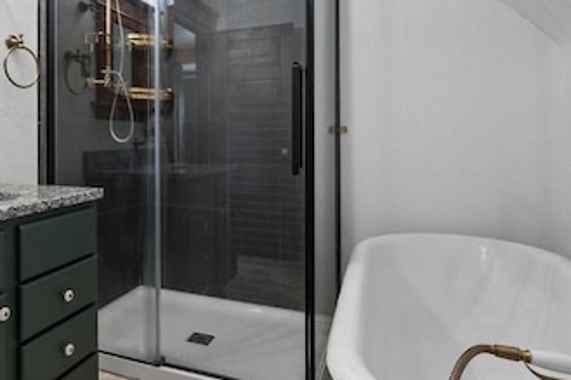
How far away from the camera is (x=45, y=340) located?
4.33ft

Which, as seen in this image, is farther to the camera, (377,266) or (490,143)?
(490,143)

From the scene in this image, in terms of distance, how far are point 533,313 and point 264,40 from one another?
5.14 ft

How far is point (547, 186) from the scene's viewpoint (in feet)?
7.82

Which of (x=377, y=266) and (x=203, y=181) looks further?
(x=203, y=181)

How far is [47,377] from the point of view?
4.41 ft

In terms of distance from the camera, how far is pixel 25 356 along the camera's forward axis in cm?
124

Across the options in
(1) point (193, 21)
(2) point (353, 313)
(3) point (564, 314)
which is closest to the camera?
(2) point (353, 313)

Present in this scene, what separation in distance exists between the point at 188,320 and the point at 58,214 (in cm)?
117

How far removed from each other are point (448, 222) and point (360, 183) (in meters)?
0.45

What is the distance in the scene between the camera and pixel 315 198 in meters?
1.91

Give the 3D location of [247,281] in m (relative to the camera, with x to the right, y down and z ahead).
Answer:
(-0.22, 0.47, 2.47)

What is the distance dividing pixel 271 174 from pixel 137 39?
98 centimetres

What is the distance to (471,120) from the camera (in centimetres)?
241

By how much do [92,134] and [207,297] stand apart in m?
1.05

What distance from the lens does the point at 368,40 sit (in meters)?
2.43

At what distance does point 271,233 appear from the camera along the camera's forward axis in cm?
239

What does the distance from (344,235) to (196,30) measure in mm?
1341

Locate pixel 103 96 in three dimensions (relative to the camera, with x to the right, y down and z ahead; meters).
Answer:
(-0.96, -0.49, 2.21)

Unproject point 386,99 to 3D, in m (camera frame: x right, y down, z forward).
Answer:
(0.49, -0.48, 2.46)

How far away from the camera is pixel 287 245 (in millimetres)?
2283

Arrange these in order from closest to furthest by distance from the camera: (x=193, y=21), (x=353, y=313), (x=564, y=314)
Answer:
1. (x=353, y=313)
2. (x=564, y=314)
3. (x=193, y=21)

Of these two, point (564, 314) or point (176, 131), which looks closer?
point (564, 314)
